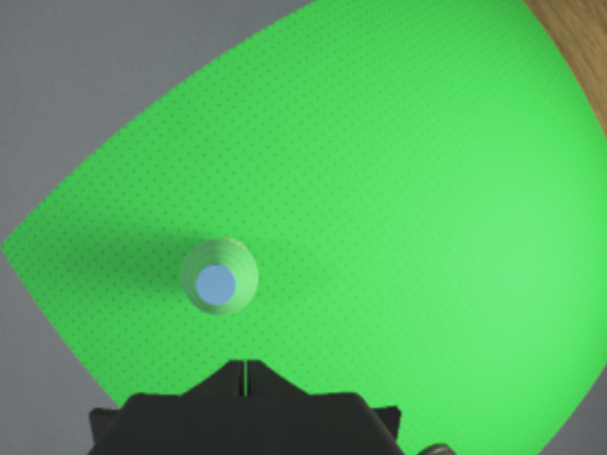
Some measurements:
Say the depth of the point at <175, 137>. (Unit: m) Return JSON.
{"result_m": 0.401}
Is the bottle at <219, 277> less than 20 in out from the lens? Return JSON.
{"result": true}
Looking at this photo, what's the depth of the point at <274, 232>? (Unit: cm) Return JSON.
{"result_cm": 42.1}
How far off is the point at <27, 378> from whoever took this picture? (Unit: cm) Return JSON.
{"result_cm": 86.5}
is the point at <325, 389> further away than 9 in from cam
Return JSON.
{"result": true}
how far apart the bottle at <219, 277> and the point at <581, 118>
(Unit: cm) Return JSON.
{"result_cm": 76.8}
